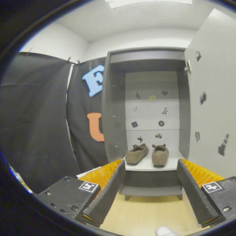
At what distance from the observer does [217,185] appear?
0.04m

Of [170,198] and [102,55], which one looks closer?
[170,198]

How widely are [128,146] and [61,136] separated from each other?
741 millimetres

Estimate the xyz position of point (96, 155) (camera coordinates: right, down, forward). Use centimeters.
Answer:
(-24.3, 42.4, 102.5)

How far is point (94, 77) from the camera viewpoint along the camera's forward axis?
3.567ft

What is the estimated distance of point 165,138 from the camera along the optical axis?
631mm

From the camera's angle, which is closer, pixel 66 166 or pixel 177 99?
pixel 177 99

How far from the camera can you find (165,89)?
0.64 metres

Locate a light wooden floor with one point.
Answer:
[146,212]

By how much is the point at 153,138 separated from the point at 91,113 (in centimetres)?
68.9

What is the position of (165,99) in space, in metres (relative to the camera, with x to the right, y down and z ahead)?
(0.297, -0.139, 0.637)

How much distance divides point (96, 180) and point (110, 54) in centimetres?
58.1

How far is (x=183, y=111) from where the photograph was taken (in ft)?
1.71

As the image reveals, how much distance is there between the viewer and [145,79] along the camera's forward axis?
678mm

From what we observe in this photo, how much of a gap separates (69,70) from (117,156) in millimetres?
1268

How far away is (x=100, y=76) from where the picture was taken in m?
1.06

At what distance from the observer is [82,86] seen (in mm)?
1138

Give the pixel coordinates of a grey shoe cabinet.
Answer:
(113, 108)

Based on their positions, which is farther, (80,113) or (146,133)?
(80,113)
